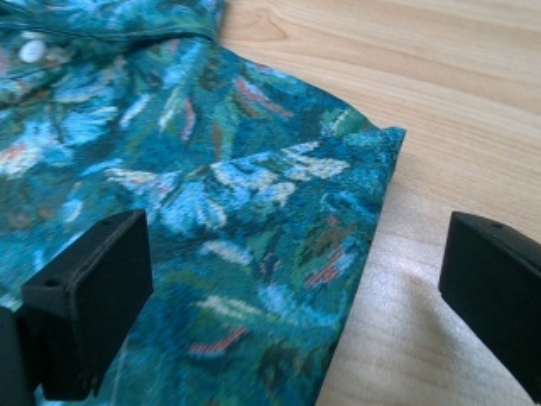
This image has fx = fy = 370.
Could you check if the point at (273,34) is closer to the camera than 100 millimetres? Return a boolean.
False
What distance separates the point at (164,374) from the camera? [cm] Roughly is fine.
10 centimetres
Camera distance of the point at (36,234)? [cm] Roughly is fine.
13 centimetres
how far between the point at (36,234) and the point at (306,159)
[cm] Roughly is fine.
10 centimetres
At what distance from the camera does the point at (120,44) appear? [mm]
163 millimetres
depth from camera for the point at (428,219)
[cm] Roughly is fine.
12 centimetres
